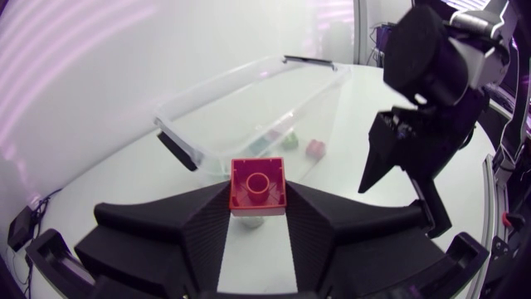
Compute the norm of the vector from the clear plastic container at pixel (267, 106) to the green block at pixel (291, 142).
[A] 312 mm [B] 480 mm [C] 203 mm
C
